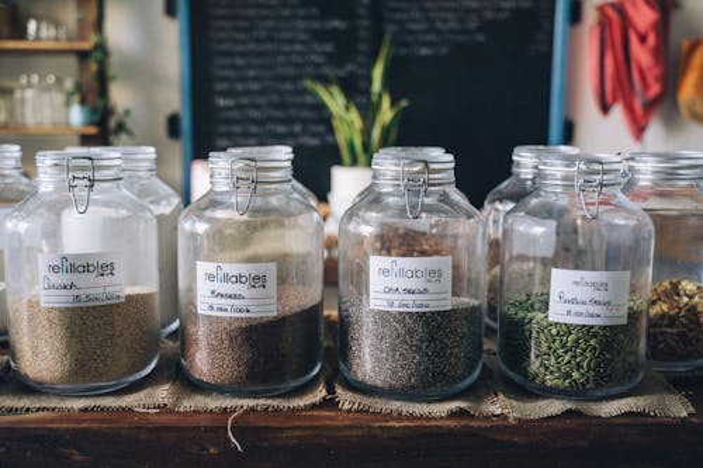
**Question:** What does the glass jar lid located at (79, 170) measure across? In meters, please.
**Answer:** 0.10 m

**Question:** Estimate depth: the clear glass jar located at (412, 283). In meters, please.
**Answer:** 1.20 m

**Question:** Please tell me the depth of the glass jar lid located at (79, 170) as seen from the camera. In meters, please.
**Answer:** 1.22 m

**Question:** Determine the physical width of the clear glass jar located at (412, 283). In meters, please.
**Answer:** 0.16 m

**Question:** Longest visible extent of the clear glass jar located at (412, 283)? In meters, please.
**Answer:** 0.28 m

